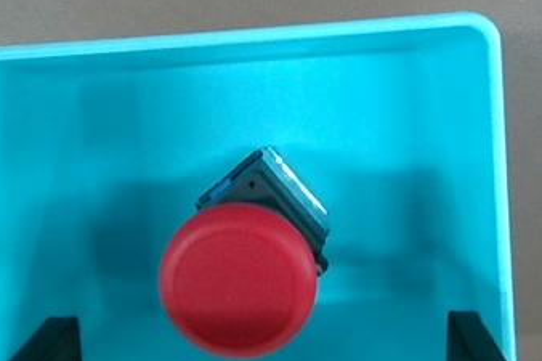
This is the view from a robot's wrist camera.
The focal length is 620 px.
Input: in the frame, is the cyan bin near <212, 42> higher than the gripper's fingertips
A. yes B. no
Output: A.
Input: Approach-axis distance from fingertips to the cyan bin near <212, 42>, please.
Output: 0.2 in
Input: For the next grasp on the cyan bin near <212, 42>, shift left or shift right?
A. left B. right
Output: A.
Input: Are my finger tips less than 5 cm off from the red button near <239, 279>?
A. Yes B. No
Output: A.
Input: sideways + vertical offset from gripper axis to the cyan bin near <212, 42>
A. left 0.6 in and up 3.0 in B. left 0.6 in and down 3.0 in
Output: A.
